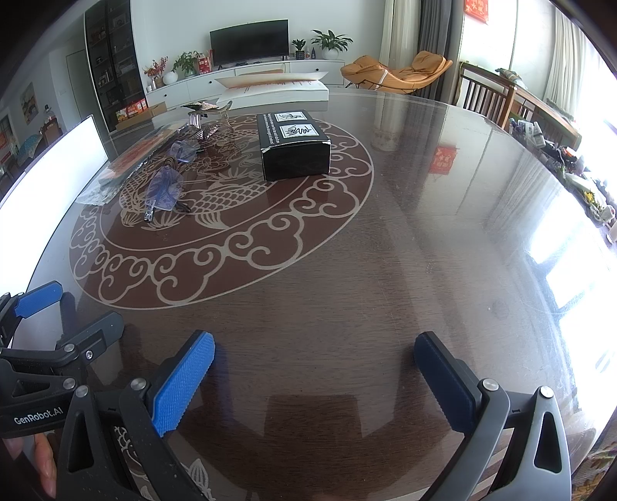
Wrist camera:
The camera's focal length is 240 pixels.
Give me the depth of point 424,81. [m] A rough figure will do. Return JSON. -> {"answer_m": 1.39}
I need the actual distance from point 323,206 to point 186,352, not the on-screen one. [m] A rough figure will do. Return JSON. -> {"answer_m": 0.13}
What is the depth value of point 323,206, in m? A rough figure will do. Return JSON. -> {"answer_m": 0.17}
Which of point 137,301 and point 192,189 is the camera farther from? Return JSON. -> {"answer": "point 192,189"}
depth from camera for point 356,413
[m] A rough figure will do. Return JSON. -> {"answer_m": 0.09}
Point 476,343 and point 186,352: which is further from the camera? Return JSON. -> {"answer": "point 476,343"}
